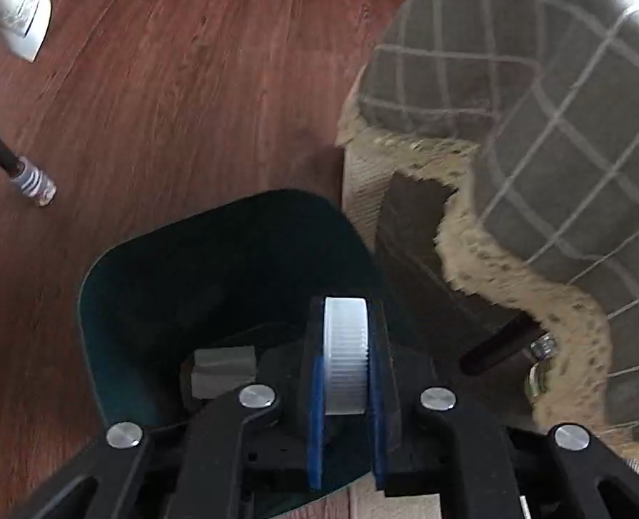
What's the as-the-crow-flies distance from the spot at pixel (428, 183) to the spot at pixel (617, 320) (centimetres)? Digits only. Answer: 38.8
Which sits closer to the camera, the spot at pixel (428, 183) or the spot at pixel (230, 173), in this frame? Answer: spot at pixel (428, 183)
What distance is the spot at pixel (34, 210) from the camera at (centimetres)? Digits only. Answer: 62.2
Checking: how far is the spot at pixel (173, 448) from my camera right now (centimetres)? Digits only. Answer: 7.6
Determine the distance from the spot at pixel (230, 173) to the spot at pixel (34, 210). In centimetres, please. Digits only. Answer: 34.9
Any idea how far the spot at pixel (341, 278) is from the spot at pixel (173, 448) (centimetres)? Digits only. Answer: 32.3
